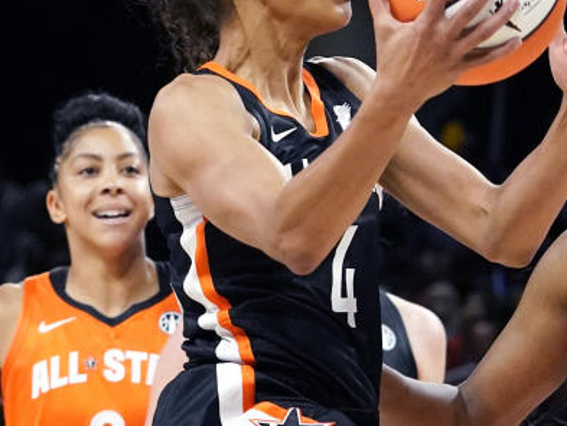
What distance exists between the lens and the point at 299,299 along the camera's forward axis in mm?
5842

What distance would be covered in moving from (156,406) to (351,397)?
2.14 ft

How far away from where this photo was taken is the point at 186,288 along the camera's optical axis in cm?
601

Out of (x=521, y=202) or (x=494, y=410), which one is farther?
(x=494, y=410)

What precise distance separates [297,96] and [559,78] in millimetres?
450

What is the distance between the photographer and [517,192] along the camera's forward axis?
6.10 metres

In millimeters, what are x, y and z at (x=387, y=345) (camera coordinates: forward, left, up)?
(9142, -254, -325)

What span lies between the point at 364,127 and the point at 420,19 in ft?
0.57

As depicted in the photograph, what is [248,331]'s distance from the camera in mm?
5829

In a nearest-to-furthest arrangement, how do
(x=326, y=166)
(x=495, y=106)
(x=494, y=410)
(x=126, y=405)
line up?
(x=326, y=166)
(x=494, y=410)
(x=126, y=405)
(x=495, y=106)

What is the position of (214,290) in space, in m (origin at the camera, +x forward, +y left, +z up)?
(5.91, 0.11, -0.12)

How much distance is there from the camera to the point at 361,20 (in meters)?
32.3

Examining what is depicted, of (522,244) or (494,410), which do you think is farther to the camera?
(494,410)

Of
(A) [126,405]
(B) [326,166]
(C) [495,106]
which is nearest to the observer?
(B) [326,166]

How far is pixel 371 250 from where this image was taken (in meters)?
6.08

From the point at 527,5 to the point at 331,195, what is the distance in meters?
0.98

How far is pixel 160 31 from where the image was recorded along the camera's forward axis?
7.23 m

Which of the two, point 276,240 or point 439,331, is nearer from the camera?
point 276,240

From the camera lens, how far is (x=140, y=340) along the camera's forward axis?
29.5 feet

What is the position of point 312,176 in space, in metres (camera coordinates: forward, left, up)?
(5.32, -0.04, 0.05)

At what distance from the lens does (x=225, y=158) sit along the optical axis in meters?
5.63

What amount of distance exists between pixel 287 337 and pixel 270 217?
438 mm

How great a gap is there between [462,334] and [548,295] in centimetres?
1480
